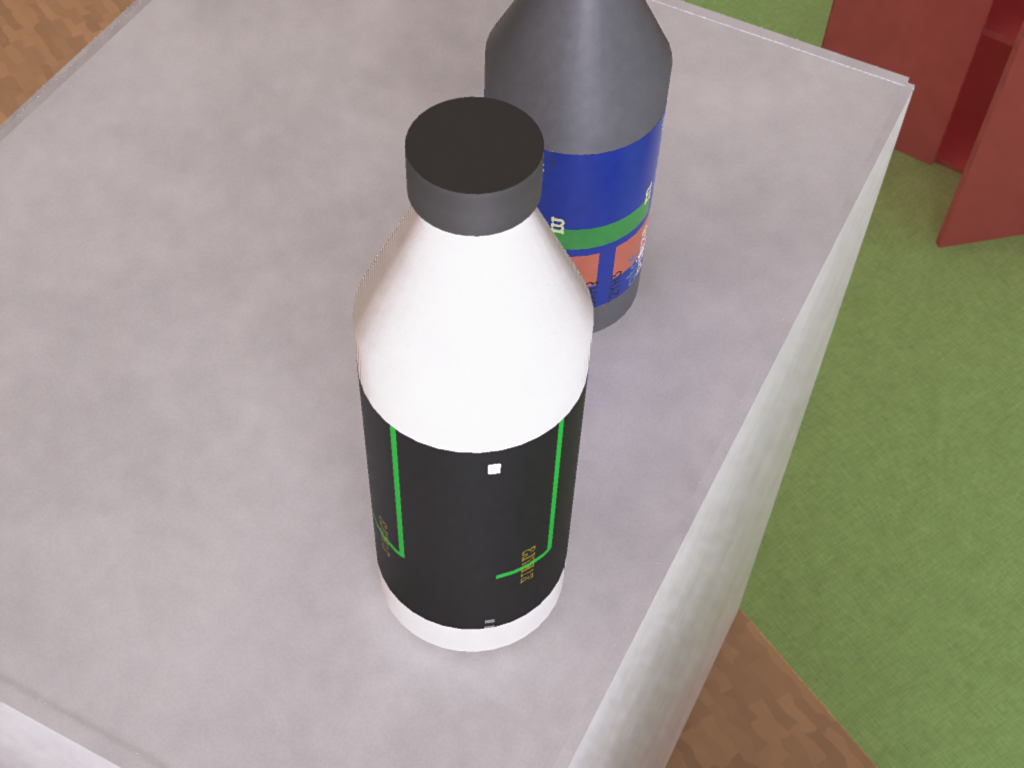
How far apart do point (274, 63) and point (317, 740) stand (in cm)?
30.3

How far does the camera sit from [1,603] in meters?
0.434

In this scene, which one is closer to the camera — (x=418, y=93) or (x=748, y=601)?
(x=418, y=93)

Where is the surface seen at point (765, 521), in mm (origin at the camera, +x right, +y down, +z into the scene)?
(155, 84, 852)

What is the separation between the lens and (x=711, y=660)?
2.992 feet

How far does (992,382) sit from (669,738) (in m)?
1.584

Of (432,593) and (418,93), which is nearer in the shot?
(432,593)

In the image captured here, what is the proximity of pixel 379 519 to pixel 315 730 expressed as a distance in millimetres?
69

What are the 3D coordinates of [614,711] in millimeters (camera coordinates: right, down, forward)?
(34, 110, 467)

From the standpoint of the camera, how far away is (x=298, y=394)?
1.593 feet

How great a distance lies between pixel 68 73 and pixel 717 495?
0.328 metres

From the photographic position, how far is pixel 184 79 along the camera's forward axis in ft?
1.906

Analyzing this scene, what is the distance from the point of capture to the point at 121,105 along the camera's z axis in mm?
570

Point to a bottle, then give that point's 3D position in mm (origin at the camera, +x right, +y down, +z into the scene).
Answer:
(472, 383), at (-9, 0, 323)

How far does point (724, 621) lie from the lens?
87.1cm

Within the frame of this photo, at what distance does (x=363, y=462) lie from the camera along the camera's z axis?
469 mm

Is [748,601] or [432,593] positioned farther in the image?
[748,601]

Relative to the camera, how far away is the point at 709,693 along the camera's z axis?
93.8 cm
